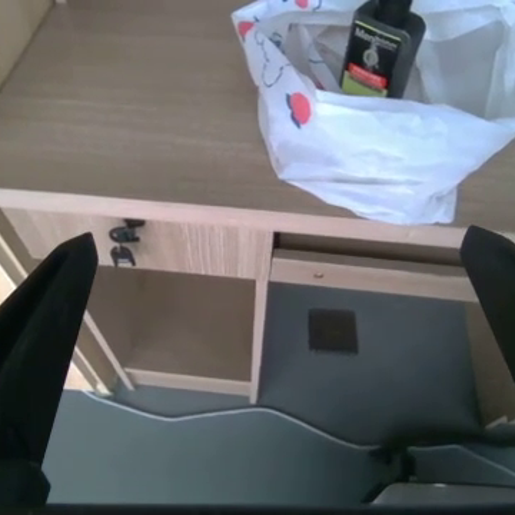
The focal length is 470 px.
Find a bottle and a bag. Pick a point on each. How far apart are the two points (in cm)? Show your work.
Bottle: pixel (385, 52), depth: about 43.7 cm
Bag: pixel (392, 116), depth: about 36.3 cm
Offset across the image: about 8.7 cm
Depth offset = 43.7 - 36.3 = 7.4 cm
Straight-line distance = sqrt(offset across the image^2 + depth offset^2) = sqrt(8.7^2 + 7.4^2) = 11.4 cm
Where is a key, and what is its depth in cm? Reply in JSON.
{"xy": [122, 252], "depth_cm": 49.7}
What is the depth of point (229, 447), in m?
0.995
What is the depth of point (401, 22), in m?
0.418
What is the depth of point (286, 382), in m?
1.073
